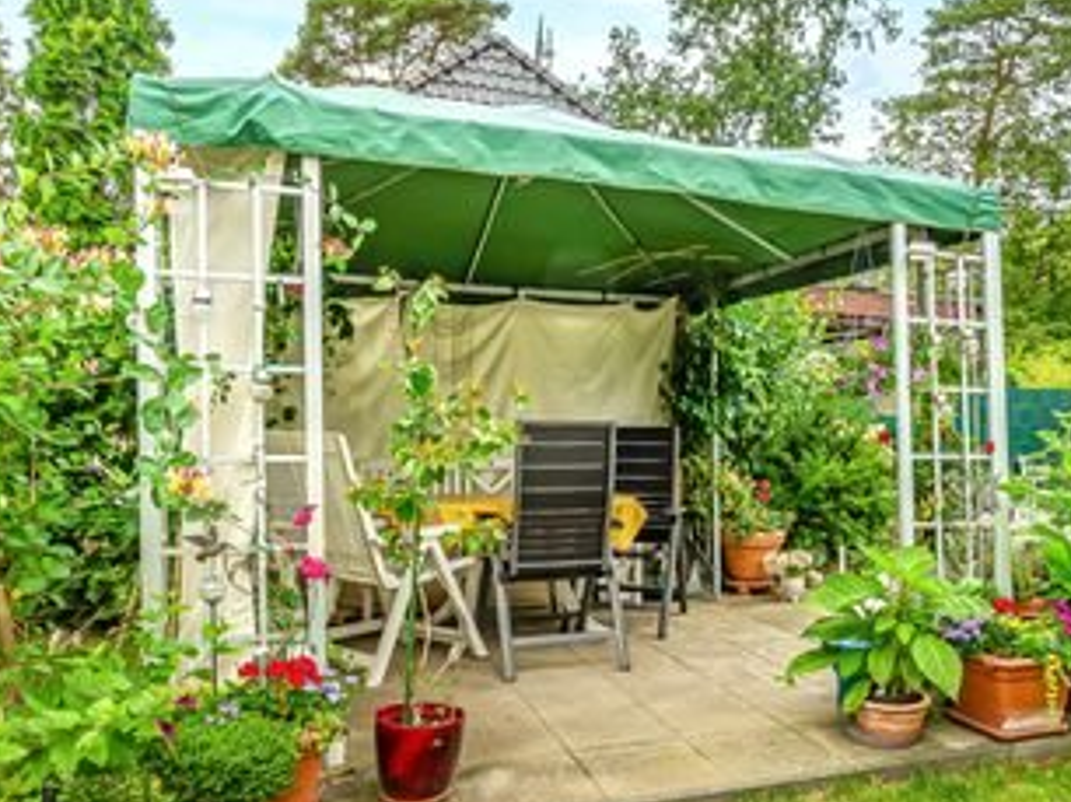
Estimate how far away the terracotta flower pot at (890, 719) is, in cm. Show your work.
Edge pixels: (850, 726), (928, 722)
True span ≈ 26.9 cm
Span in the image = √((928 − 850)² + (726 − 722)²) = 78 px
Focal length ≈ 950 px
Depth = focal length × true span ÷ span in the image = 950 × 26.9 ÷ 78 = 327.6 cm
